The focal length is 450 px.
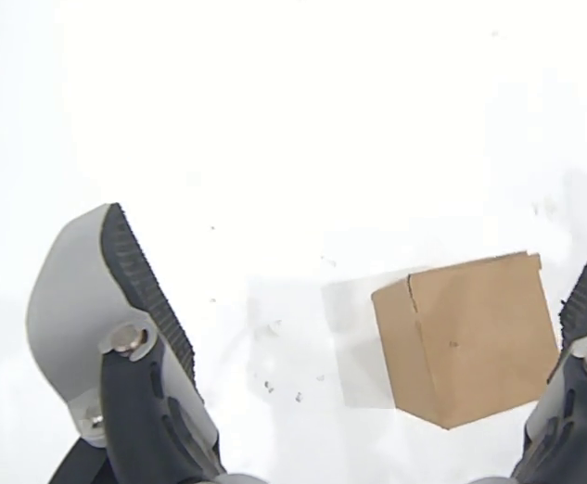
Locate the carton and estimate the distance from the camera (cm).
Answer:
[467, 350], 23.2 cm

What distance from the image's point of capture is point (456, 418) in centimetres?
22.9

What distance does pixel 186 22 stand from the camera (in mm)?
340

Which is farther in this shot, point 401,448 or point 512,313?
point 401,448

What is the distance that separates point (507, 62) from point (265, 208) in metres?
0.256

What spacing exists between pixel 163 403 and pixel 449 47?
377 mm

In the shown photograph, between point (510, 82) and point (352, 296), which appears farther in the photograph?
point (510, 82)

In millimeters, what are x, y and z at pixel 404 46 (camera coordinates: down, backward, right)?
(-164, -358, 93)

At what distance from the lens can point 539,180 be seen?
0.347 m

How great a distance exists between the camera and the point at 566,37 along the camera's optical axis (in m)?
0.382

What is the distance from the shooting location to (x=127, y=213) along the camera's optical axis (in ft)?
1.011

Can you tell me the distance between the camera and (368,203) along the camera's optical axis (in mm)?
327

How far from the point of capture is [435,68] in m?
0.357

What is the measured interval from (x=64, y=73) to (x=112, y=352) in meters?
0.298

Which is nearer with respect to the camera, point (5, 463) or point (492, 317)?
point (492, 317)

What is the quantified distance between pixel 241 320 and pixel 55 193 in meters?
0.145

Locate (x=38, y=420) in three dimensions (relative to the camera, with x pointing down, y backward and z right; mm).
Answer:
(103, -279, -147)

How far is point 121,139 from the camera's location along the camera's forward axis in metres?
0.317
